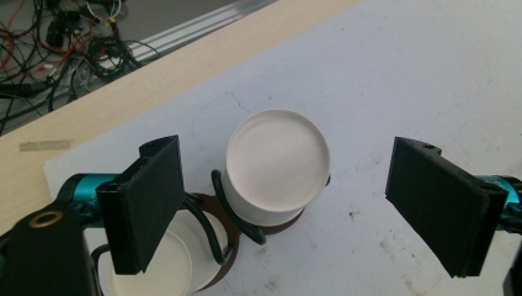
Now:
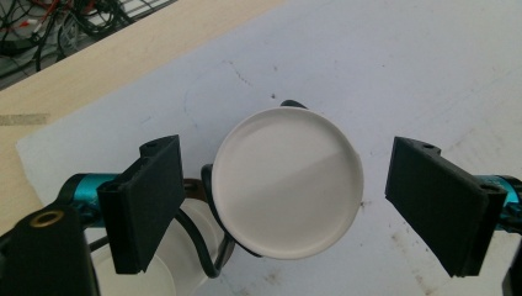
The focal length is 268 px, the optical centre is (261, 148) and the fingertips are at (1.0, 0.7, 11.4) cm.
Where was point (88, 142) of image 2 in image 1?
[107, 163]
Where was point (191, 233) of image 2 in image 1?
[204, 224]
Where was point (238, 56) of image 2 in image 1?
[238, 88]
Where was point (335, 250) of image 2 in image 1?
[329, 258]
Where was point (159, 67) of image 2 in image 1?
[170, 98]
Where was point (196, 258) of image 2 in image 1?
[208, 248]
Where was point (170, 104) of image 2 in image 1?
[180, 129]
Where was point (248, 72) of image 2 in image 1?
[246, 101]
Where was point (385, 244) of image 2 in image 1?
[375, 251]
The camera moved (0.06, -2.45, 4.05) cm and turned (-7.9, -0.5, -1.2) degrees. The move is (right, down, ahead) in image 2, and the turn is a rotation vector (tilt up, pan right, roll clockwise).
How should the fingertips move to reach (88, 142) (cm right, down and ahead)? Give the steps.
In image 1: (107, 163)
Lens distortion: small
With the camera's turn undone = (107, 163) rotated by (7.9, 0.5, 1.2) degrees = (110, 123)
Shift in x = 110 − 88 = 22 px
Pixels from centre = 110 − 261 = -151 px
Depth = (focal length × move right − pixels from centre × move ahead) ÷ shift = (268 × 0.06 − (-151) × 4.05) ÷ 22 = (16.08 − (-611.55)) ÷ 22 = 627.63 ÷ 22 = 28.5 cm
Right of the camera ≈ -18.6 cm
Down from the camera ≈ -0.6 cm
From the fingertips = (right, down, depth) − fingertips = (-18.6, -0.6, 28.5) − (1.0, 0.7, 11.4) = (-19.6, -1.3, 17.1) cm
Between the fingers? no
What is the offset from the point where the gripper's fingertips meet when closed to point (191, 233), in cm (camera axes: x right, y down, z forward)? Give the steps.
In image 1: (204, 224)
Lens distortion: small
With the camera's turn undone = (204, 224) rotated by (7.9, 0.5, 1.2) degrees = (207, 184)
Shift in y = 184 − 233 = -49 px
Pixels from centre = 184 − 148 = 36 px
Depth = (focal length × move down − pixels from centre × move ahead) ÷ shift = (268 × (-2.45) − 36 × 4.05) ÷ (-49) = (-656.6 − 145.8) ÷ (-49) = -802.4 ÷ (-49) = 16.4 cm
Right of the camera = (x − centre x) × depth ÷ focal length = (191 − 261) × 16.4 ÷ 268 = -4.3 cm
Down from the camera = (y − centre y) × depth ÷ focal length = (233 − 148) × 16.4 ÷ 268 = 5.2 cm
From the fingertips = (right, down, depth) − fingertips = (-4.3, 5.2, 16.4) − (1.0, 0.7, 11.4) = (-5.3, 4.5, 5.0) cm
Between the fingers? no
